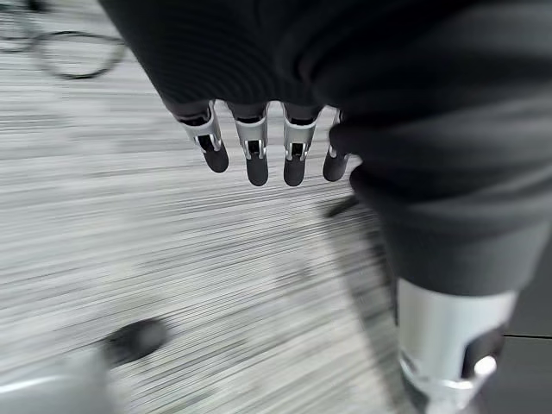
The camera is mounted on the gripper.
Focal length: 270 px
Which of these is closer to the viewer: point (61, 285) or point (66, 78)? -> point (61, 285)
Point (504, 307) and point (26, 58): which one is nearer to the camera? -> point (504, 307)
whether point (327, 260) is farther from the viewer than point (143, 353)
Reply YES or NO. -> YES
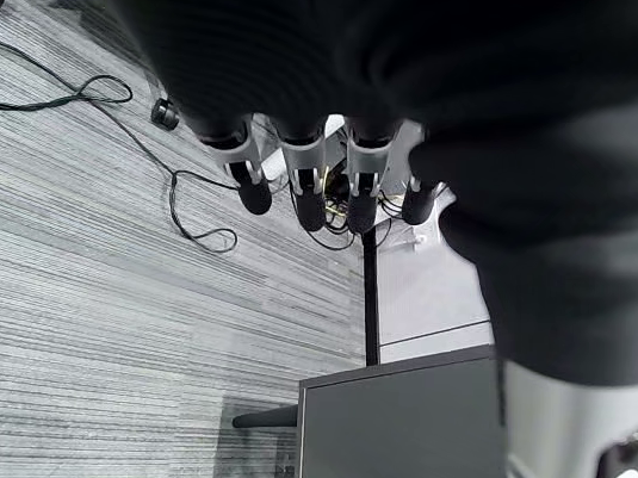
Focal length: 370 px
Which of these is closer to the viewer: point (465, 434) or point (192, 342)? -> point (465, 434)
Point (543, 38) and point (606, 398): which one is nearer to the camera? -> point (543, 38)
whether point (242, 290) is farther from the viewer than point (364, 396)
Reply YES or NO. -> YES
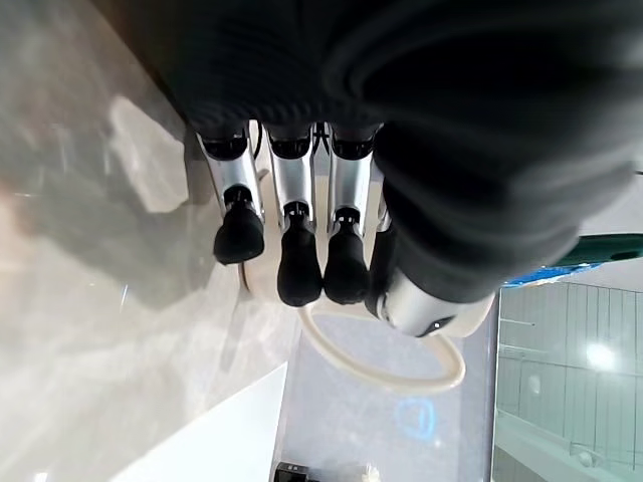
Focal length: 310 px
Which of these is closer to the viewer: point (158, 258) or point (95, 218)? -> point (95, 218)
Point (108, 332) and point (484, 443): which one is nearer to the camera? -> point (108, 332)
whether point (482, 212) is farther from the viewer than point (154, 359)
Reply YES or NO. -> NO
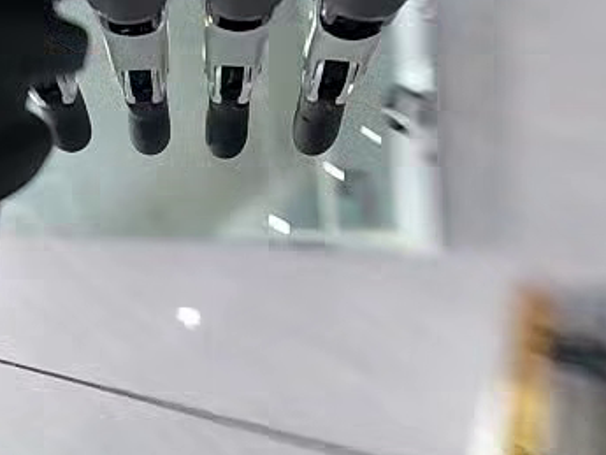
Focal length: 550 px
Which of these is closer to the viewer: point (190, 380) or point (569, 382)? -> point (569, 382)
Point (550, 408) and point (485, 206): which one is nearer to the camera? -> point (550, 408)
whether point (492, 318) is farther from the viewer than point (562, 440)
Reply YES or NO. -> YES
